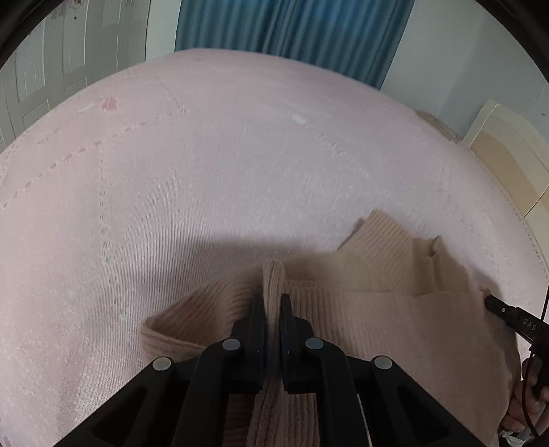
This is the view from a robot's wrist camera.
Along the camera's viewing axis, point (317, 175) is 25.8 cm out.
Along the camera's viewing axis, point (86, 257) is 12.9 cm out.
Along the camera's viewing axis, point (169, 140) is 24.9 cm out.
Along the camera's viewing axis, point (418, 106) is 171.7 cm out.
